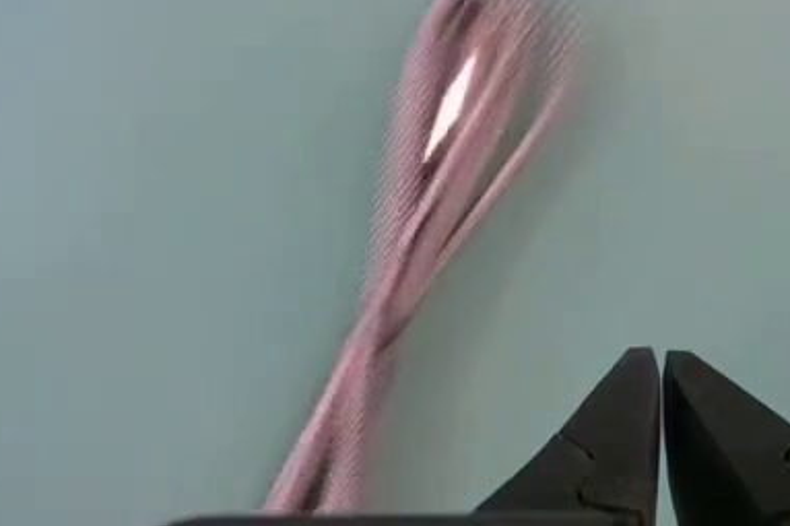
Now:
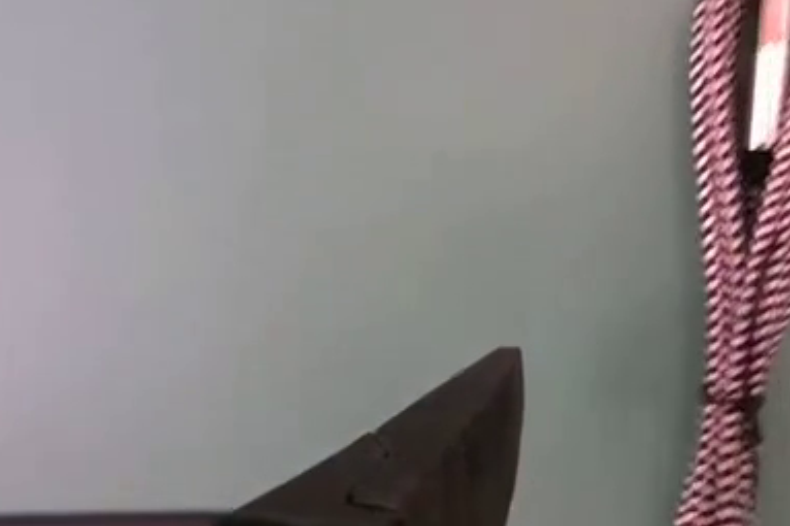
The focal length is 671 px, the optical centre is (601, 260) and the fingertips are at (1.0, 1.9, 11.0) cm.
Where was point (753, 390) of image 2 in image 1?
[384, 325]
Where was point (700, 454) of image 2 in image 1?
[335, 377]
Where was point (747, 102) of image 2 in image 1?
[430, 127]
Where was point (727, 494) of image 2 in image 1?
[356, 403]
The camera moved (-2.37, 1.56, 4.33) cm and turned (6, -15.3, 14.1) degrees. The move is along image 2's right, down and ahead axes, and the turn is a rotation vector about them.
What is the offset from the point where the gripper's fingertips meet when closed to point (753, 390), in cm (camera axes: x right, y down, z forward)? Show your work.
Same point in image 1: (384, 325)
Lens distortion: small
Without the rotation = (384, 325) rotated by (-6, 15.3, -14.1) degrees = (596, 420)
Disparity in x = 596 - 753 = -157 px
Pixels from centre = 596 - 601 = -5 px
Depth = (focal length · move right - pixels from centre · move ahead) / disparity = (671 · (-2.37) - (-5) · 4.33) / (-157) = (-1590.27 - (-21.65)) / (-157) = -1568.62 / (-157) = 10.0 cm
Right of the camera = (x - centre x) · depth / focal length = (753 - 601) · 10.0 / 671 = 2.3 cm
Down from the camera = (y - centre y) · depth / focal length = (390 - 260) · 10.0 / 671 = 1.9 cm
Offset = (right, down, depth) - fingertips = (2.3, 1.9, 10.0) - (1.0, 1.9, 11.0) = (1.3, 0.0, -1.0) cm
If I closed now, would that point be between the fingertips? yes
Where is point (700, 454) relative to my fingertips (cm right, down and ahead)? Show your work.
Same point in image 1: (335, 377)
Lens distortion: small
Without the rotation = (335, 377) rotated by (-6, 15.3, -14.1) degrees = (564, 480)
Disparity in x = 564 - 700 = -136 px
Pixels from centre = 564 - 601 = -37 px
Depth = (focal length · move right - pixels from centre · move ahead) / disparity = (671 · (-2.37) - (-37) · 4.33) / (-136) = (-1590.27 - (-160.21)) / (-136) = -1430.06 / (-136) = 10.5 cm
Right of the camera = (x - centre x) · depth / focal length = (700 - 601) · 10.5 / 671 = 1.5 cm
Down from the camera = (y - centre y) · depth / focal length = (454 - 260) · 10.5 / 671 = 3.0 cm
Offset = (right, down, depth) - fingertips = (1.5, 3.0, 10.5) - (1.0, 1.9, 11.0) = (0.5, 1.1, -0.5) cm
If I closed now, would that point be between the fingertips? yes
